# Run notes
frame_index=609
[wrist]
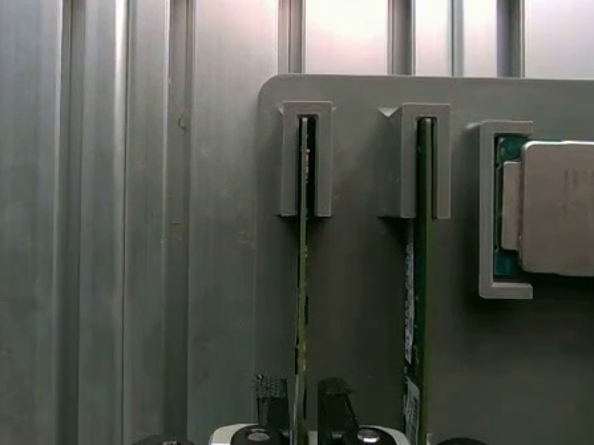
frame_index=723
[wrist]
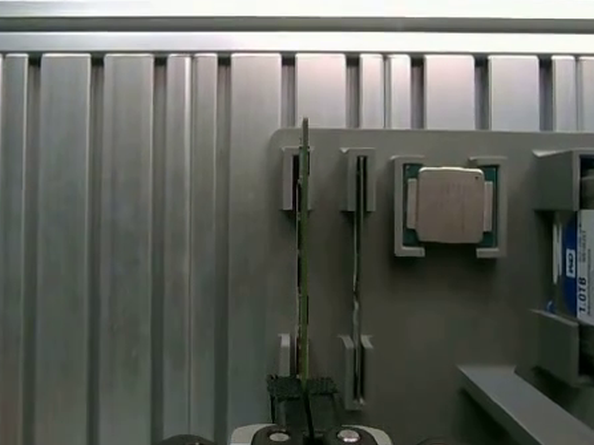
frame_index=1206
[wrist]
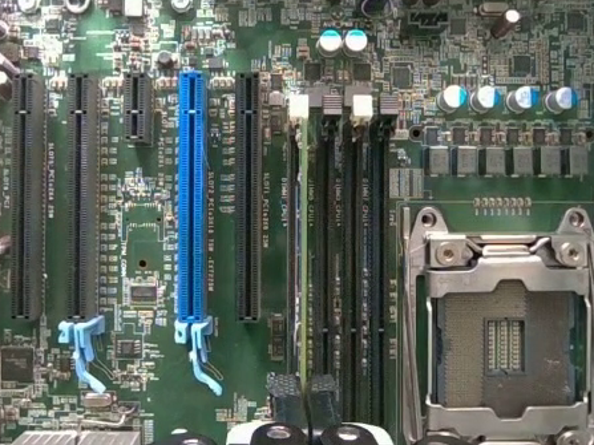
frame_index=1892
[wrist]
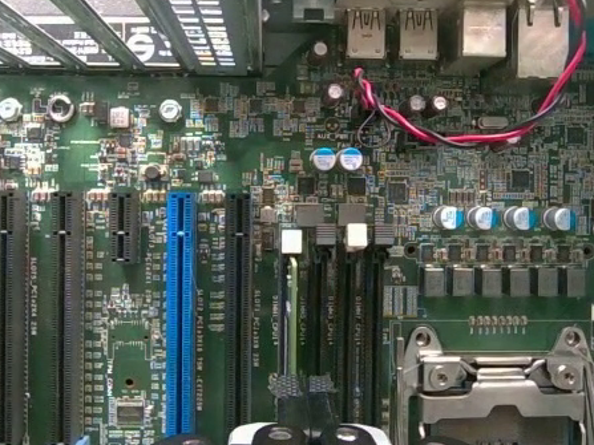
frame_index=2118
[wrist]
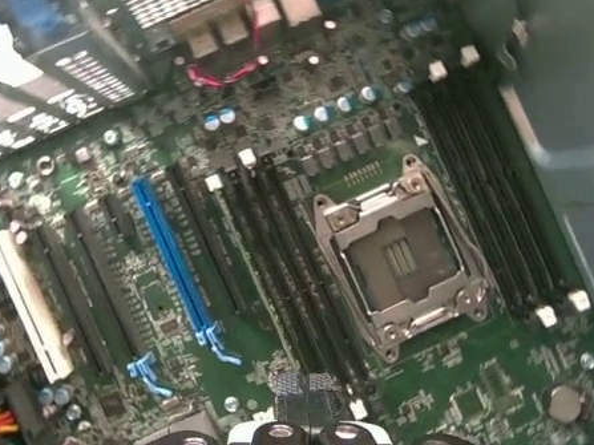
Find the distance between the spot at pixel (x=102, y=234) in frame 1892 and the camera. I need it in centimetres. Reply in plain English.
In camera coordinates, the spot at pixel (x=102, y=234) in frame 1892 has a depth of 19.1 cm.
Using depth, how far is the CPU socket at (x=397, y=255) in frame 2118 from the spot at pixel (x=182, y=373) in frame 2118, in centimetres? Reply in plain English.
Straight-line distance, the CPU socket at (x=397, y=255) in frame 2118 to the spot at pixel (x=182, y=373) in frame 2118: 14.1 cm.
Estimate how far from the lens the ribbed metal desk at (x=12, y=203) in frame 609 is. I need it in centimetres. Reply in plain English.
The scene depth at the ribbed metal desk at (x=12, y=203) in frame 609 is 18.5 cm.
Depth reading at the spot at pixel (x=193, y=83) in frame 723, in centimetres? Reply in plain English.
The camera's distance to the spot at pixel (x=193, y=83) in frame 723 comes out to 32.0 cm.
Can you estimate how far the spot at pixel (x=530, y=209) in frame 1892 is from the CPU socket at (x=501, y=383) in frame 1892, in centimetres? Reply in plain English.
The distance separating the CPU socket at (x=501, y=383) in frame 1892 and the spot at pixel (x=530, y=209) in frame 1892 is roughly 6.5 cm.
